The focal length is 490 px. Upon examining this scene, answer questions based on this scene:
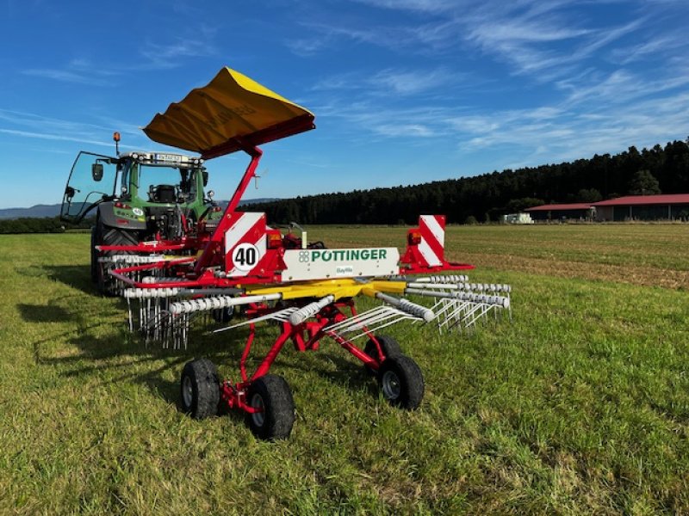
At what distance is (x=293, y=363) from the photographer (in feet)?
14.6

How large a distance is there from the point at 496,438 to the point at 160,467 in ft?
6.25

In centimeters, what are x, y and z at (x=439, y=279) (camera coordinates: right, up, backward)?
(81, -18, -413)

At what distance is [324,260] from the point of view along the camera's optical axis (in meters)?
3.57

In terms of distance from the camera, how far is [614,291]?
8070 mm

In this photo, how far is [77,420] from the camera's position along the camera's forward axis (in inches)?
125

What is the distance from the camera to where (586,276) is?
436 inches

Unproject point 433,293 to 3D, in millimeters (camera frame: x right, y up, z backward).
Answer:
(619, -248, -3373)

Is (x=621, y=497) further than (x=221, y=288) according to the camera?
No

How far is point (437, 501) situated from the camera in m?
2.30

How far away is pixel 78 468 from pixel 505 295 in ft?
20.8

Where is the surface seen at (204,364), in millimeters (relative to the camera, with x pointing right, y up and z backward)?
(-975, -741, -3387)

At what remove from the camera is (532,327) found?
5508mm

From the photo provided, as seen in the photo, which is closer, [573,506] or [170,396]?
[573,506]

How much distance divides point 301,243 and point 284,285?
42cm

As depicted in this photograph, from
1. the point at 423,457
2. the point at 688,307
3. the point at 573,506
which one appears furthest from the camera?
the point at 688,307

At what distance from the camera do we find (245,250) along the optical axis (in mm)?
3340

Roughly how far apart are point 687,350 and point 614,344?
0.61 meters

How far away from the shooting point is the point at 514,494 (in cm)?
234

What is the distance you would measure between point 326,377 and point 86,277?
927 centimetres

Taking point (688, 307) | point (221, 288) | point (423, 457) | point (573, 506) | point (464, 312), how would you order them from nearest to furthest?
point (573, 506) → point (423, 457) → point (221, 288) → point (464, 312) → point (688, 307)

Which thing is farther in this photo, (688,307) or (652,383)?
(688,307)

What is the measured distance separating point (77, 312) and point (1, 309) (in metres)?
1.23
